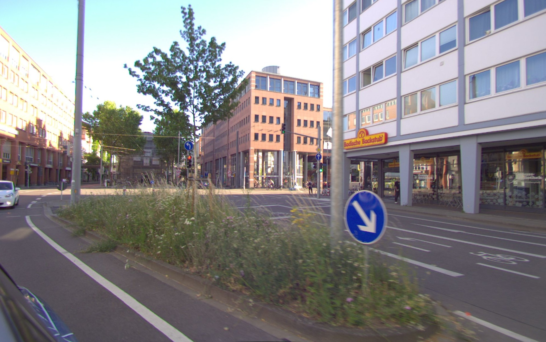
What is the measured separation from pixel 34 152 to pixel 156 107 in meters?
63.2

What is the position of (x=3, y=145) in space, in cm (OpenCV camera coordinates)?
(-3989, -359, 4265)

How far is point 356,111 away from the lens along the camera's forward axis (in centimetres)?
2118

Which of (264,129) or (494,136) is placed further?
(264,129)

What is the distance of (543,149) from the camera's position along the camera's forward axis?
16.9 m

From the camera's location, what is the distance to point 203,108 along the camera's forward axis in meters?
7.51

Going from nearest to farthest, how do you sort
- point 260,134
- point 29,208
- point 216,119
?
point 216,119 < point 29,208 < point 260,134

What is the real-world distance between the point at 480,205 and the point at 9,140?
59702 mm

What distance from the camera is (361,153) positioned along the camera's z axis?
2135cm

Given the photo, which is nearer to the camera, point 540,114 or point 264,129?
point 540,114

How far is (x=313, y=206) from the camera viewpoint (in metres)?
17.2

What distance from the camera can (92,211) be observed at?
8179 mm

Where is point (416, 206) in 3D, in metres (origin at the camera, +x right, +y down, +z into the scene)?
(8.74, 2.07, 16.77)

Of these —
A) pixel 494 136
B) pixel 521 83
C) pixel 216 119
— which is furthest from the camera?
pixel 494 136

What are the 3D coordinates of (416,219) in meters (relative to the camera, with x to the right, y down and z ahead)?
(6.05, 1.95, 11.63)

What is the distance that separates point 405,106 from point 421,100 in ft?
3.84

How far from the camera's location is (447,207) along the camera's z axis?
640 inches

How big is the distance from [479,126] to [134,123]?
182 feet

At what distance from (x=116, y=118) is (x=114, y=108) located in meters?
3.33

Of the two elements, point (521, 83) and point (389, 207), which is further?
point (389, 207)

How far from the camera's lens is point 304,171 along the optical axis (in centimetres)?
5971

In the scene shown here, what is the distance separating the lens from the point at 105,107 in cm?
5351

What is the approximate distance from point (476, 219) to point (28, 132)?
6434 centimetres
